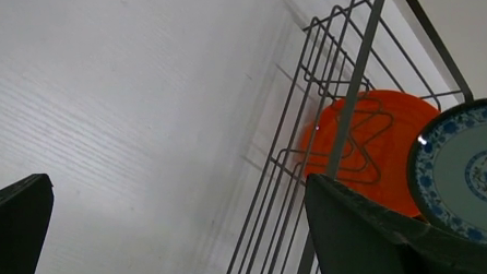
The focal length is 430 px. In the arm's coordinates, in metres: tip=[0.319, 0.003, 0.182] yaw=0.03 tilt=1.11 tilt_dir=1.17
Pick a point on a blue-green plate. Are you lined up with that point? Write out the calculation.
Blue-green plate: at (484, 179)
Where the gripper would land, going straight down: (16, 173)
Offset right in the image ≈ 0.336 m
Offset up in the image ≈ -0.012 m
Image right, in the arm's axes = (cos(yaw), sin(yaw)) = (cos(0.03), sin(0.03)) = (1.000, 0.030)
Image up, in the arm's axes = (-sin(yaw), cos(yaw)) = (-0.030, 1.000)
Move = offset right × image right + offset up × image up = 0.336 × (1.000, 0.030) + (-0.012) × (-0.030, 1.000) = (0.336, -0.002) m
New position = tip + move = (0.319, 0.003) + (0.336, -0.002) = (0.655, 0.001) m
Distance to move = √(0.336² + (-0.002)²) = 0.336 m
Lined up (within 0.02 m)? 0.336 ≥ 0.02, so no
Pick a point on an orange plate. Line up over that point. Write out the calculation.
Orange plate: at (364, 142)
Where the gripper would land, going straight down: (16, 173)
Offset right in the image ≈ 0.331 m
Offset up in the image ≈ 0.024 m
Image right, in the arm's axes = (cos(yaw), sin(yaw)) = (cos(0.03), sin(0.03)) = (1.000, 0.030)
Image up, in the arm's axes = (-sin(yaw), cos(yaw)) = (-0.030, 1.000)
Move = offset right × image right + offset up × image up = 0.331 × (1.000, 0.030) + 0.024 × (-0.030, 1.000) = (0.330, 0.034) m
New position = tip + move = (0.319, 0.003) + (0.330, 0.034) = (0.649, 0.037) m
Distance to move = √(0.330² + 0.034²) = 0.332 m
Lined up already (within 0.02 m)? 0.332 ≥ 0.02, so no
